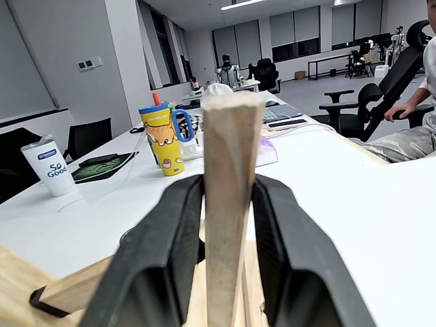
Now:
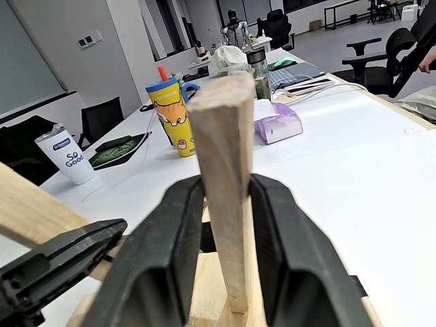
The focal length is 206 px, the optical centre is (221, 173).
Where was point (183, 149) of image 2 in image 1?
[167, 168]
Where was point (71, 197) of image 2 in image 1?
[46, 208]
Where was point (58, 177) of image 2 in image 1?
[36, 188]
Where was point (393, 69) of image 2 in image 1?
[364, 117]
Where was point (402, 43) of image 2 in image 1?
[371, 95]
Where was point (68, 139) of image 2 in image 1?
[54, 151]
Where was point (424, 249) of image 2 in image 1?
[370, 263]
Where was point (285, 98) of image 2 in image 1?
[265, 132]
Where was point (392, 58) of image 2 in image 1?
[363, 108]
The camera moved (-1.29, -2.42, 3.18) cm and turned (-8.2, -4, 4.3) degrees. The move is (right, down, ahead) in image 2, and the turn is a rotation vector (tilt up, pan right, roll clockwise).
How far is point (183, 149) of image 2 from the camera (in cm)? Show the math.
Same point in image 1: (167, 168)
Lens distortion: small
With the camera's turn undone = (167, 168) rotated by (8.2, 4, -4.3) degrees = (180, 142)
Shift in y = 142 - 149 = -7 px, too small to triangulate
Estimated depth: about 60.0 cm
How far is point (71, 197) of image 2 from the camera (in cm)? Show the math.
Same point in image 1: (46, 208)
Lens distortion: small
With the camera's turn undone = (46, 208) rotated by (8.2, 4, -4.3) degrees = (74, 189)
Shift in y = 189 - 197 = -8 px, too small to triangulate
Estimated depth: about 60.8 cm
